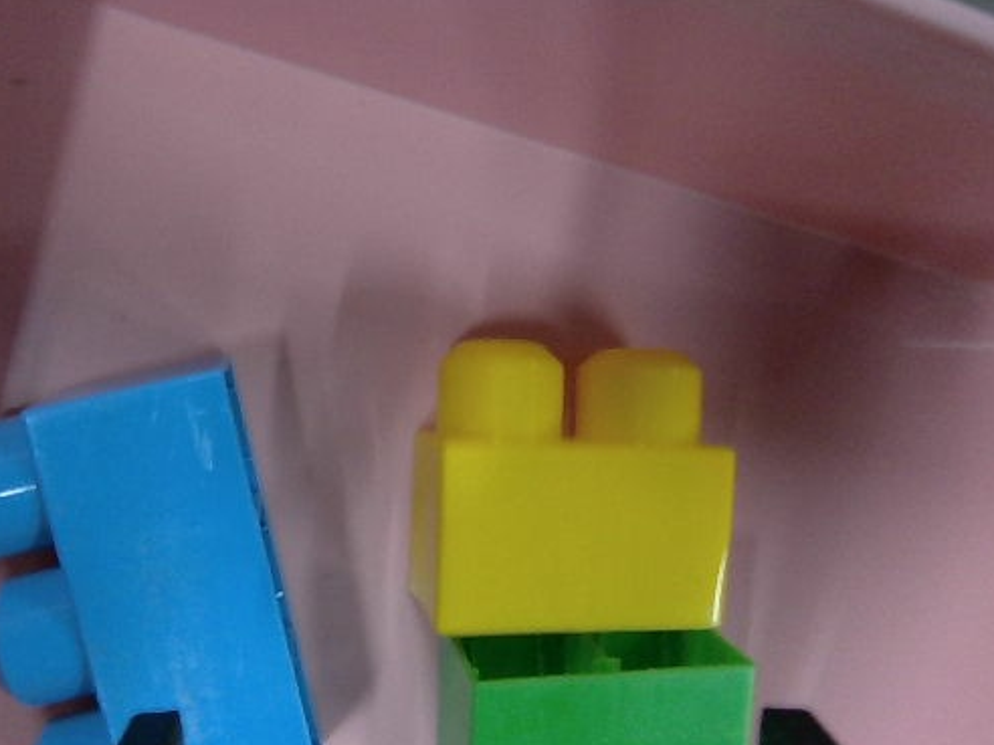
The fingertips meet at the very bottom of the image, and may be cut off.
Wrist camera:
Sideways adjustment for the yellow block at x=592, y=529?
right 2.7 centimetres
From the hand camera, give the yellow block at x=592, y=529's vertical offset from the gripper centerline.
up 2.2 centimetres
What's the remaining forward stroke to the yellow block at x=592, y=529?
4.1 centimetres
